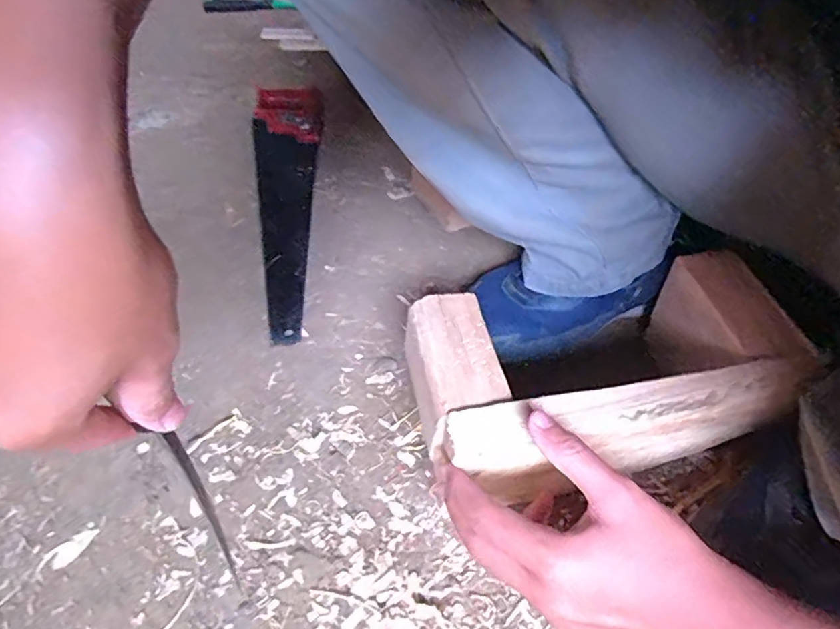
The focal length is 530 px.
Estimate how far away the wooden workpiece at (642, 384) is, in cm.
39.7
